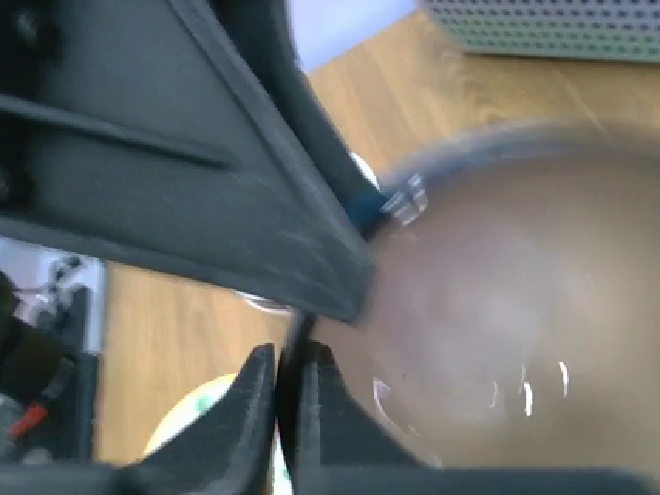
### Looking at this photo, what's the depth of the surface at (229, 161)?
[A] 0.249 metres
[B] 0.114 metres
[B] 0.114 metres

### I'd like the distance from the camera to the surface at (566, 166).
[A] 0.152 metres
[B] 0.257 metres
[A] 0.152 metres

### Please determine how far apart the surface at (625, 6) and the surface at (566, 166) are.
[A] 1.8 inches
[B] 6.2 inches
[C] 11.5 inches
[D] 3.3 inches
[C] 11.5 inches

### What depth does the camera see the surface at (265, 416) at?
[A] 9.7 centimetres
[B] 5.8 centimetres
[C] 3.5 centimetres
[A] 9.7 centimetres

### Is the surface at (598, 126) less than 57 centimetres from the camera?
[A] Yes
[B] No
[A] Yes

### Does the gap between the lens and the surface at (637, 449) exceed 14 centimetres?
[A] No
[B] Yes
[B] Yes

